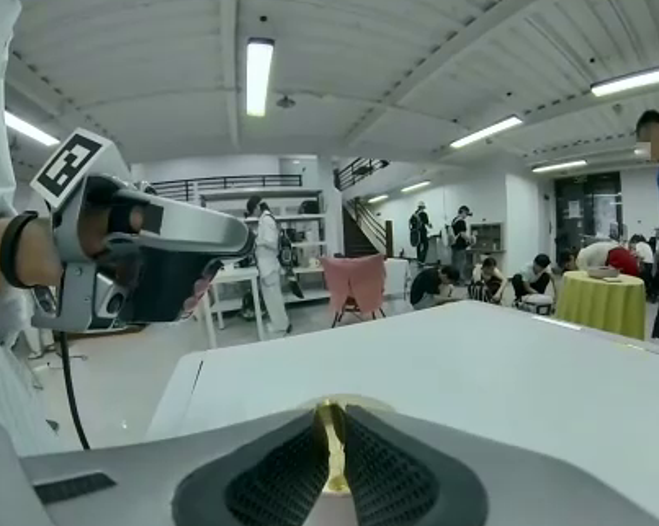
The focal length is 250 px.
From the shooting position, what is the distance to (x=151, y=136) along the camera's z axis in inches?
129.61

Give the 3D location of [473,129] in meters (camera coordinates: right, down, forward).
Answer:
(2.524, -2.429, 3.788)

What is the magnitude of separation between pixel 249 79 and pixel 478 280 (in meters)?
3.630

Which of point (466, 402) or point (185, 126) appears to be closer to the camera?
point (466, 402)

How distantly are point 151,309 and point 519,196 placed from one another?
6.199 meters

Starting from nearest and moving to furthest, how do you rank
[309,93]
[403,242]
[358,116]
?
1. [309,93]
2. [358,116]
3. [403,242]

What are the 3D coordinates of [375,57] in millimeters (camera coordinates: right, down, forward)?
(472, -2237, 2270)

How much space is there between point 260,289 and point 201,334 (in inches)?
40.01

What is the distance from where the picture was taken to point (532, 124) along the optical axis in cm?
296.7

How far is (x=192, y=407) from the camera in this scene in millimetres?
283

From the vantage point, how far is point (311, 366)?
40.0cm

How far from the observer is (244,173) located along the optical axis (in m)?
5.365

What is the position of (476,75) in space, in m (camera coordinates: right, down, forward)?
(1.748, -2.326, 2.373)

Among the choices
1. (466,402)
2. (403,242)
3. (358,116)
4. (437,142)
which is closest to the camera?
(466,402)

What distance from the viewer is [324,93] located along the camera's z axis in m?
2.923

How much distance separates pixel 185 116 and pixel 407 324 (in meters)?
4.003

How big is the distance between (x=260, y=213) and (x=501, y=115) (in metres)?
3.991

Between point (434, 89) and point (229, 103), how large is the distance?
257.4 cm

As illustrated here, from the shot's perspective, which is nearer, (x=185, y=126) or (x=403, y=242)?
(x=185, y=126)

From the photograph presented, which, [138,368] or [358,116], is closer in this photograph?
[138,368]

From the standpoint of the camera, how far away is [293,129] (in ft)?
12.978

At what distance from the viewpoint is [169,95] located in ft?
7.802

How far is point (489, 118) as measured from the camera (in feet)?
11.125
